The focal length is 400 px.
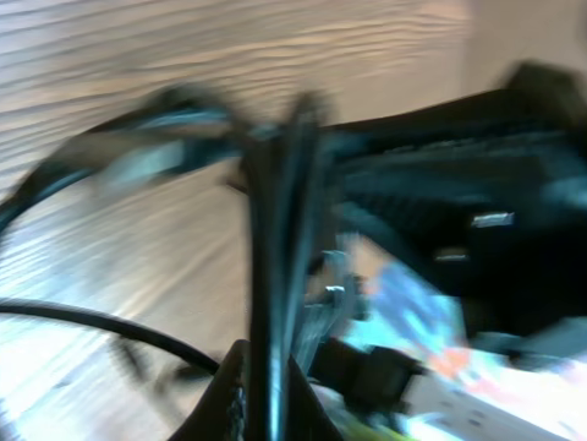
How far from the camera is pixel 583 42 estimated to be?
0.682 m

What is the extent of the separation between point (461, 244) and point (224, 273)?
11.33 inches

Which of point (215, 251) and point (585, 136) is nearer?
point (585, 136)

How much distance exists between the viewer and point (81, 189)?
25.2 cm

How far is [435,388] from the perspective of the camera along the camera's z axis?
1.418 feet

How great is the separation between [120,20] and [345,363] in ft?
1.366

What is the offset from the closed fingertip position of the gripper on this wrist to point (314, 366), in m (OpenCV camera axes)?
(0.033, 0.148, 0.401)

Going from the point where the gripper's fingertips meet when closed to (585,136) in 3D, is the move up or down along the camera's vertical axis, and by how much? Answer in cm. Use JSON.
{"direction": "up", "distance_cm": 6.0}

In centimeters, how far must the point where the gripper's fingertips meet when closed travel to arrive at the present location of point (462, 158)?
8.6

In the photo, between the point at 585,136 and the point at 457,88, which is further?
the point at 457,88

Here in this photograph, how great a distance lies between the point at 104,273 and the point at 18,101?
0.427ft

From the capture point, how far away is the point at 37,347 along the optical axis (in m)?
0.257

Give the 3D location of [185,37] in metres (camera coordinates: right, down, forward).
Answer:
(-0.079, -0.133, 0.283)

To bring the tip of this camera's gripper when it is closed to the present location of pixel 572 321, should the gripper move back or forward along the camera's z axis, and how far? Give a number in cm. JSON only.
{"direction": "forward", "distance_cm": 3.2}

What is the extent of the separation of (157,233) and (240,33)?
0.579 feet

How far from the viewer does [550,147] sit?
0.416 feet

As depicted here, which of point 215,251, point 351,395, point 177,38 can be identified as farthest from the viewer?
point 351,395

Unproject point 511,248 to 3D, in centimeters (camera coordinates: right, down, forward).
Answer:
(7.1, 0.9, 13.5)

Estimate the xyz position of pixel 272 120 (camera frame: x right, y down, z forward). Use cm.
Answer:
(-2.1, -9.7, 38.6)

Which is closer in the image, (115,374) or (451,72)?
(115,374)

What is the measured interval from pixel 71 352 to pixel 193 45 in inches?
9.59

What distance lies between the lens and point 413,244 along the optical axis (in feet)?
0.481

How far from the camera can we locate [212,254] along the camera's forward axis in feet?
1.219

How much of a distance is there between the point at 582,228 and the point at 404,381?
0.366m

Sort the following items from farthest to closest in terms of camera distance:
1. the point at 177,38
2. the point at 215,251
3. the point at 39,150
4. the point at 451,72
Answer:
1. the point at 451,72
2. the point at 215,251
3. the point at 177,38
4. the point at 39,150

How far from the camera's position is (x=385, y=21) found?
0.505 m

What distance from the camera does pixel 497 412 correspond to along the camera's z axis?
1.313ft
